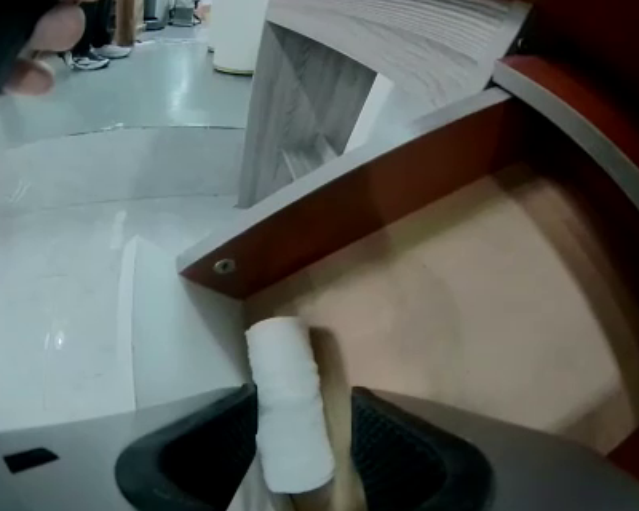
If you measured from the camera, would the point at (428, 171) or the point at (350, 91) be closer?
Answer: Looking at the point at (428, 171) and the point at (350, 91), what sits nearer the lens is the point at (428, 171).
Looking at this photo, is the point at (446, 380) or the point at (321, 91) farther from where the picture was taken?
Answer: As for the point at (446, 380) and the point at (321, 91), the farther away is the point at (321, 91).
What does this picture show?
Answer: A gripper with two dark fingertips is positioned around a white cylindrical roll in the corner of an open drawer with reddish-brown sides, above a shiny pale floor.
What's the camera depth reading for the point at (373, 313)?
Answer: From where the picture was taken, the point at (373, 313) is about 12.6 cm away.
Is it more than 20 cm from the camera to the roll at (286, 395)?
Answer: No.
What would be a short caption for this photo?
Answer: Gripper reaching for a white roll in a drawer
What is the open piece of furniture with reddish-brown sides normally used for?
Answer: Storing things
